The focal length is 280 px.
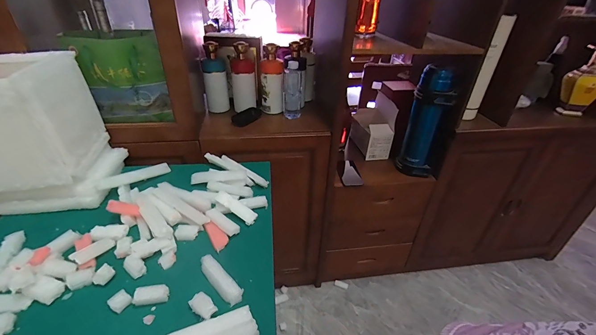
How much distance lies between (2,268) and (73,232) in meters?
0.11

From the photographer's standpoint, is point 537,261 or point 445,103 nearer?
point 445,103

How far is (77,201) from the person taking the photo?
628 millimetres

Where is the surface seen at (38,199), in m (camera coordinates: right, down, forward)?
(-0.561, 0.070, 0.615)

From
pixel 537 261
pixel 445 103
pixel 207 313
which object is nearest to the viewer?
pixel 207 313

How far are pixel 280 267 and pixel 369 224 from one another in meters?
0.42

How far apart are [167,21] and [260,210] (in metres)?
0.48

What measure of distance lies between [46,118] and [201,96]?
1.459ft

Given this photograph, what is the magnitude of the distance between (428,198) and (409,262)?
0.38m

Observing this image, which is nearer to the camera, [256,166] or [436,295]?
[256,166]

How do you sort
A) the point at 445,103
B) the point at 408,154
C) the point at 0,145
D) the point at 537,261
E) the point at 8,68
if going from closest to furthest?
1. the point at 0,145
2. the point at 8,68
3. the point at 445,103
4. the point at 408,154
5. the point at 537,261

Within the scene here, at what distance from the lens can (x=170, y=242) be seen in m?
0.55

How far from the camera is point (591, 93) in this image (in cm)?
92.3

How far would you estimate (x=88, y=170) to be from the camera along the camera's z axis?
2.118ft

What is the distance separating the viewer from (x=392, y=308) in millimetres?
1194

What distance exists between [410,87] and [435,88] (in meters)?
0.15

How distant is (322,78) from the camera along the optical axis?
3.397 feet

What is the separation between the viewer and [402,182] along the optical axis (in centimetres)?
104.3

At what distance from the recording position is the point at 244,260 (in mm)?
551

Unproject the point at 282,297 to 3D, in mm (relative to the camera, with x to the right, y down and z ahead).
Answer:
(-69, 566, 1232)

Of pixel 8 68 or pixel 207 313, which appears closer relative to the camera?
pixel 207 313

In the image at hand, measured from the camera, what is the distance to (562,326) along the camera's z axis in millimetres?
222

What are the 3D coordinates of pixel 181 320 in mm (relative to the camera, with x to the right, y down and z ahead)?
(-181, 239, 443)
